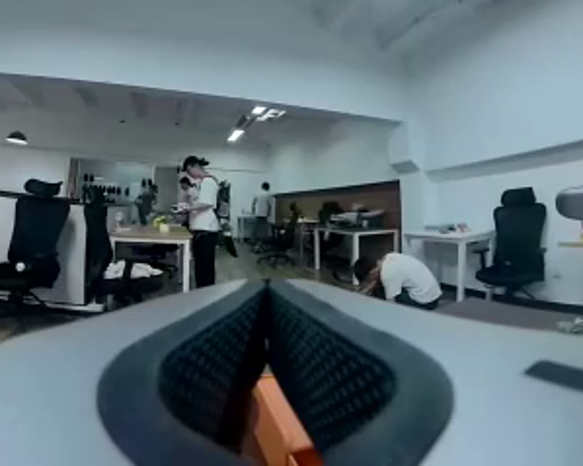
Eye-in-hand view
depth of the spot at pixel (x=494, y=229)
A. 471 centimetres
B. 292 centimetres
C. 760 centimetres
B.
What's the z-distance of the spot at pixel (x=349, y=106) from the camera?
A. 318 centimetres
B. 643 centimetres
A.
Along the viewing direction, how far away is the spot at pixel (x=110, y=69)?
A. 75 centimetres
B. 128 centimetres
C. 44 centimetres
D. 218 centimetres
D.
